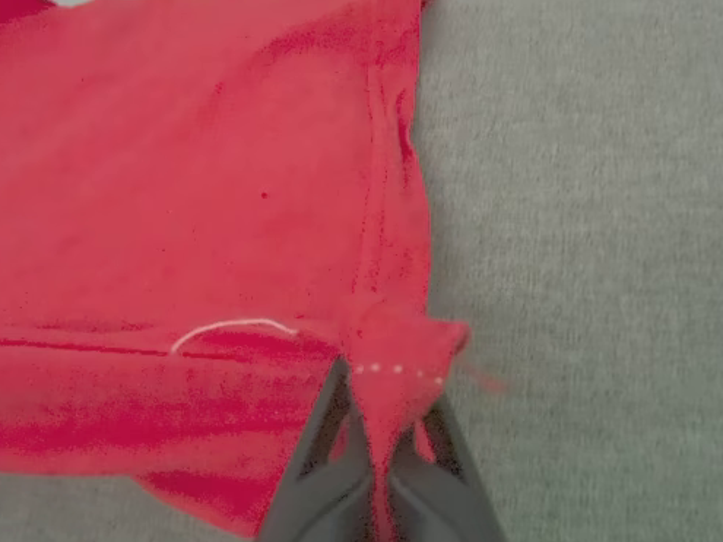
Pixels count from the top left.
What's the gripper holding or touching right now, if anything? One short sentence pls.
It's pinching a bit of the red fabric.
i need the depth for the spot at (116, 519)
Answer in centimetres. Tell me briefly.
Depth: 18.0 cm.
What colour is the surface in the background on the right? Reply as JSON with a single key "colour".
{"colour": "grey"}
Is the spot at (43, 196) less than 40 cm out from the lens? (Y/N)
Y
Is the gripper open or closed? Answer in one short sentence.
It's closed, with the fabric pinched between its fingers.
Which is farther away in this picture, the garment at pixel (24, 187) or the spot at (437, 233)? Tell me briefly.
The garment at pixel (24, 187), I'd say.
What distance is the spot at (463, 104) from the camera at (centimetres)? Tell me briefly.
23.6 cm or so.
